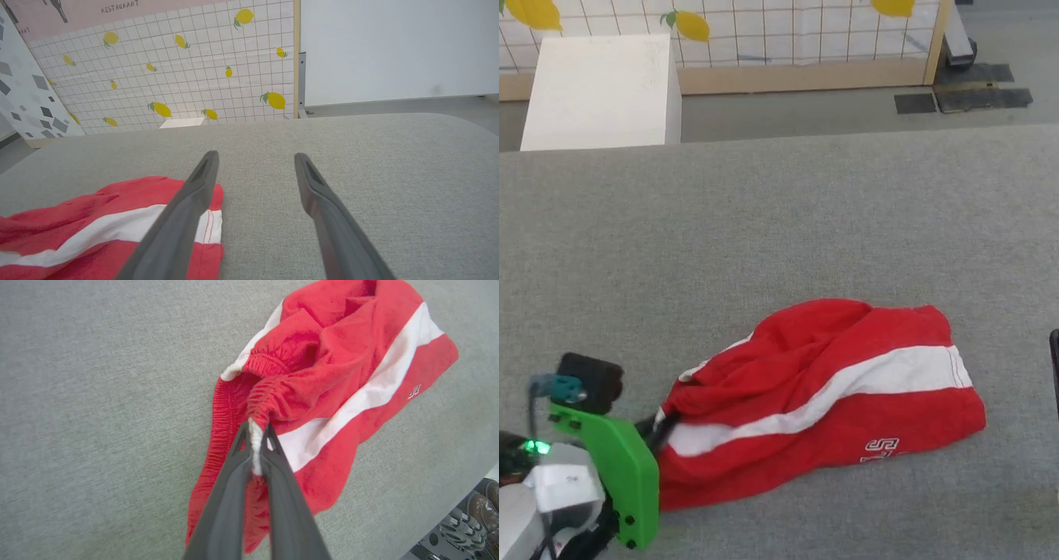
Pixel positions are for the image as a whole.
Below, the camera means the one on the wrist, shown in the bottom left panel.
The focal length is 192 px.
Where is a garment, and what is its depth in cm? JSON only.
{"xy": [343, 358], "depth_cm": 12.8}
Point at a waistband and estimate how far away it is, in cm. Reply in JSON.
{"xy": [224, 436], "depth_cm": 14.8}
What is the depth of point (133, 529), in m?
0.13
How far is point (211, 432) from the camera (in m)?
0.15
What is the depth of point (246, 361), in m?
0.14
